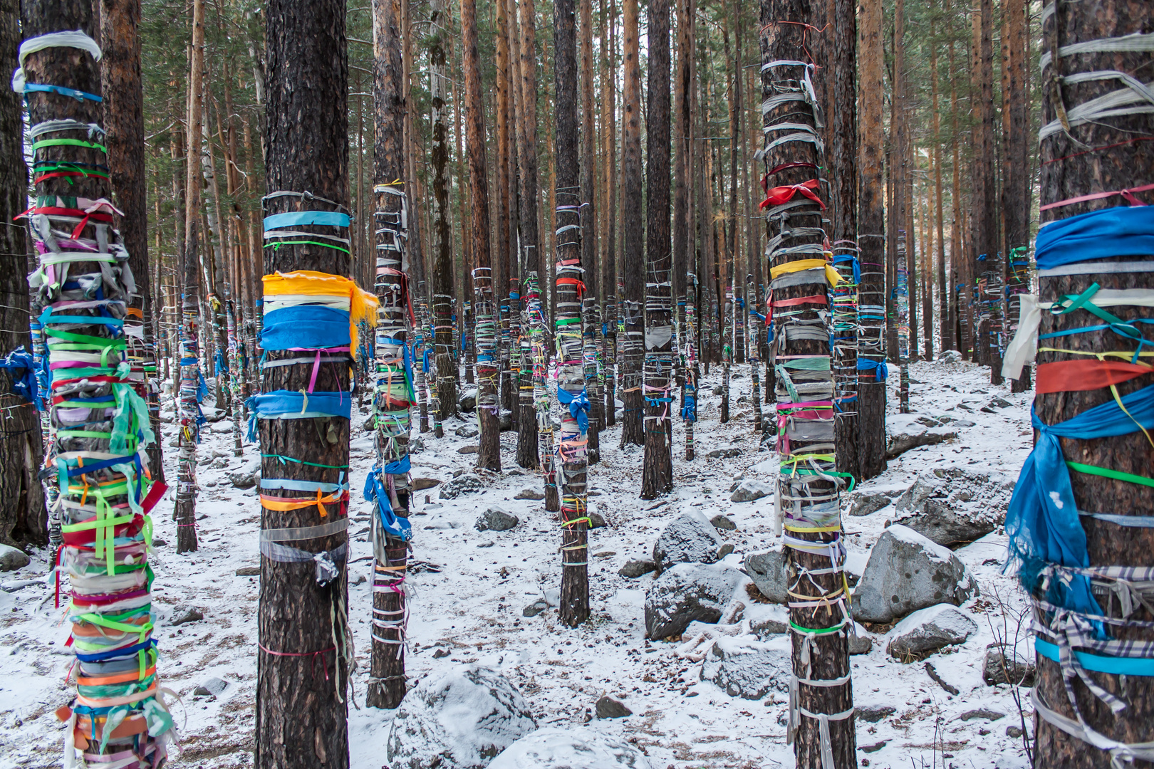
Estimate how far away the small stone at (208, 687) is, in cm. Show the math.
Edge pixels: (196, 687), (226, 686)
Physical size ≈ 22.2 cm
Size in the image = sqrt((226 - 196)^2 + (687 - 686)^2) = 30 px
Focal length ≈ 610 px
Depth = focal length * physical size / size in the image = 610 * 22.2 / 30 = 451.4 cm
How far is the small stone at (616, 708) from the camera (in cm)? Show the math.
Edge pixels: (595, 711), (630, 710)
Physical size ≈ 22.9 cm
Size in the image = sqrt((630 - 595)^2 + (711 - 710)^2) = 35 px
Depth = focal length * physical size / size in the image = 610 * 22.9 / 35 = 399.1 cm
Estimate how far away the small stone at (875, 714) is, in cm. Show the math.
Edge pixels: (854, 714), (895, 711)
Physical size ≈ 23.9 cm
Size in the image = sqrt((895 - 854)^2 + (714 - 711)^2) = 41 px
Depth = focal length * physical size / size in the image = 610 * 23.9 / 41 = 355.6 cm
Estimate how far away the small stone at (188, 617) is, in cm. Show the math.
Edge pixels: (170, 620), (203, 613)
Physical size ≈ 31.7 cm
Size in the image = sqrt((203 - 170)^2 + (620 - 613)^2) = 34 px
Depth = focal length * physical size / size in the image = 610 * 31.7 / 34 = 568.7 cm
